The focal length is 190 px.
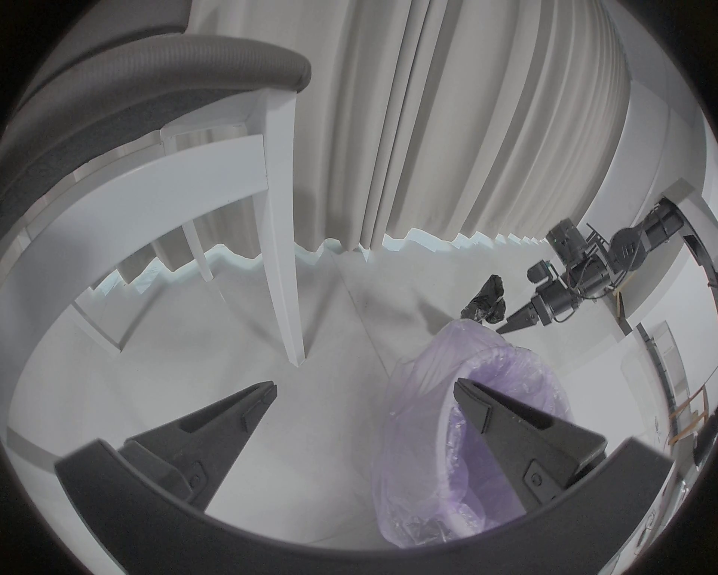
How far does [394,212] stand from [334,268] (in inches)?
11.96

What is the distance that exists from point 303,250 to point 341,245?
132 millimetres

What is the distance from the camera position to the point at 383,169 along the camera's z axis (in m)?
0.463

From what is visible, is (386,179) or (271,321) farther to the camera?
(386,179)

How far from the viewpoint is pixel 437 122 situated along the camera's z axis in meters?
0.440

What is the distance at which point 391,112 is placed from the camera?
0.360 metres

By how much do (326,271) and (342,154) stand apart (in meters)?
0.344

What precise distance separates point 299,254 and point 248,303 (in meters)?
0.239

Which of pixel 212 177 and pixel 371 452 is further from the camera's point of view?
pixel 371 452

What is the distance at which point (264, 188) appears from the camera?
12.1 centimetres

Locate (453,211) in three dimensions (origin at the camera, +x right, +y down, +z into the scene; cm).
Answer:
(37.9, -31.4, 70.9)

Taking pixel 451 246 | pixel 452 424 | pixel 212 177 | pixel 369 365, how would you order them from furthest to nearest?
1. pixel 451 246
2. pixel 369 365
3. pixel 452 424
4. pixel 212 177

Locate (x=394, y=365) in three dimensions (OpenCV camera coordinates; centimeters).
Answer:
(7.9, 17.5, 42.2)

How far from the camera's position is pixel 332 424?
31.4 centimetres

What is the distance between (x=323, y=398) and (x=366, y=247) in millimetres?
474

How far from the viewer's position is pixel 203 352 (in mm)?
345

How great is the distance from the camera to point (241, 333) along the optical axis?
1.309 ft

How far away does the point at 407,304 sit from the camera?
556 millimetres

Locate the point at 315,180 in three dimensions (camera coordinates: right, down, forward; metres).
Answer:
(-0.110, -0.273, 0.440)

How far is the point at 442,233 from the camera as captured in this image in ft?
2.582

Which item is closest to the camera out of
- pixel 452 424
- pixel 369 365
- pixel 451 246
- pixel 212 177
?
pixel 212 177

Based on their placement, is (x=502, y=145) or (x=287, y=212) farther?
(x=502, y=145)

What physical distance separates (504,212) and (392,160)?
2.656 feet
